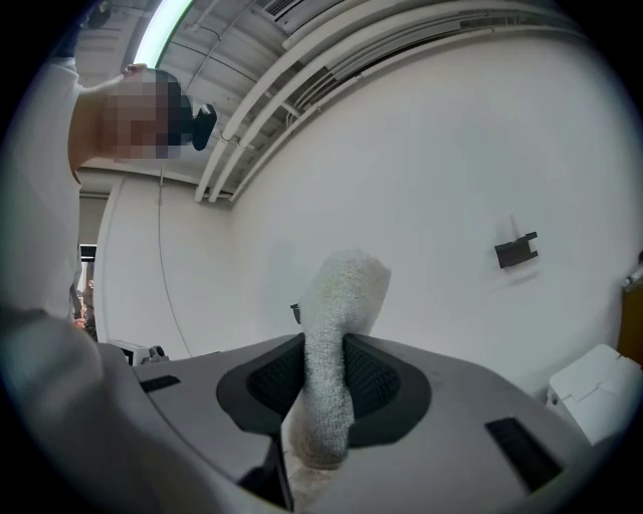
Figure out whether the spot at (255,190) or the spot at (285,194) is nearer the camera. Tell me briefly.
Going with the spot at (285,194).
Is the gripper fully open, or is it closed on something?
It is closed on a fluffy white cloth.
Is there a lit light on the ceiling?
Yes, a long light is glowing near the top left.
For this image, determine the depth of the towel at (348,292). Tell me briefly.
Roughly 0.11 metres from the viewpoint.
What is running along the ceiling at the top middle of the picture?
White pipes
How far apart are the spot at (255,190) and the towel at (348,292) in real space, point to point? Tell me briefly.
Best guess: 1.93 metres.
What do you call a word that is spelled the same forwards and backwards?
A palindrome
